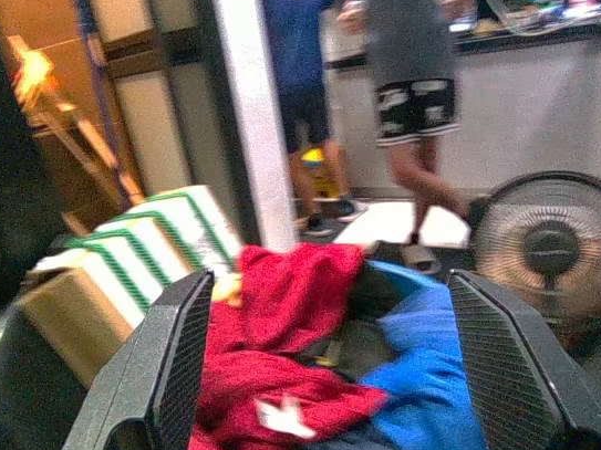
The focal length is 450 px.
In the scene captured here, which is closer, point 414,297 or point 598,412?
point 598,412

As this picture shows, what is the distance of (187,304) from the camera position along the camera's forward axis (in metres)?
0.090

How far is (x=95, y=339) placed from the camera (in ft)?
1.455

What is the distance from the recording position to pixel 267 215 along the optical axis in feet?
4.462

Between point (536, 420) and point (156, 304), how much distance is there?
7.1 centimetres

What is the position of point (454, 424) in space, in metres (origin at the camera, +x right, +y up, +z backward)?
(0.101, -0.130, -0.294)

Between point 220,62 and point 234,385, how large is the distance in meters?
1.008

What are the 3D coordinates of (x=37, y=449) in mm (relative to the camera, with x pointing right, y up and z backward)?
(-267, -228, -441)

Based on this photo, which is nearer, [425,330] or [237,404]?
[237,404]

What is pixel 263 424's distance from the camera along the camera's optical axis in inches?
12.36

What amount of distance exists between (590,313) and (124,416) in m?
1.023

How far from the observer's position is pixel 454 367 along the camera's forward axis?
337 millimetres

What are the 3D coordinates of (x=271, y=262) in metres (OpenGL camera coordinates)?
(-0.035, -0.045, -0.541)

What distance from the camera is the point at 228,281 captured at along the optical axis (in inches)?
20.85

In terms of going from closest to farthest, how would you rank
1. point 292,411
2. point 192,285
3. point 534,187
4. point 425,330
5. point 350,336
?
1. point 192,285
2. point 292,411
3. point 425,330
4. point 350,336
5. point 534,187

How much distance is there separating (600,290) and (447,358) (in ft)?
2.311

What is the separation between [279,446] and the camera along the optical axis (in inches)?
12.16

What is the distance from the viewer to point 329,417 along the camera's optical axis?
0.314 meters

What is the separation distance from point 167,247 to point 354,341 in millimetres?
245

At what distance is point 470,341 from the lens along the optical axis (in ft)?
0.335

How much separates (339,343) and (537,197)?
2.111 ft

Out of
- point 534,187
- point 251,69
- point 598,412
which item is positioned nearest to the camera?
point 598,412

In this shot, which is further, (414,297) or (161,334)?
(414,297)
